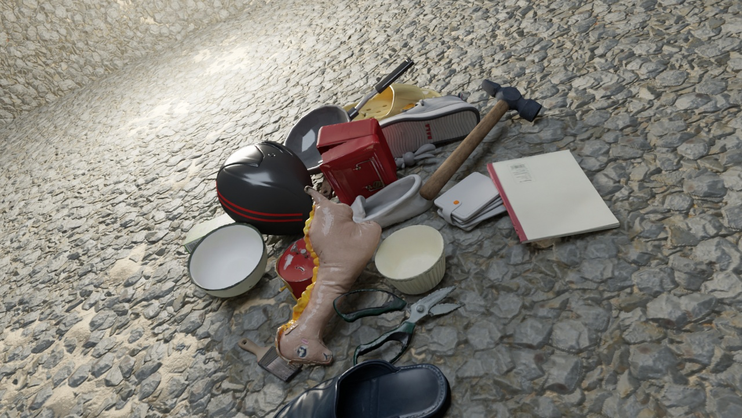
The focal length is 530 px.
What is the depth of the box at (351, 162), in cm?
104.8
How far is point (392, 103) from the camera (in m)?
1.200
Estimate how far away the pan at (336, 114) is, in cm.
117.8
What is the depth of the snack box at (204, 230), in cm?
118.3
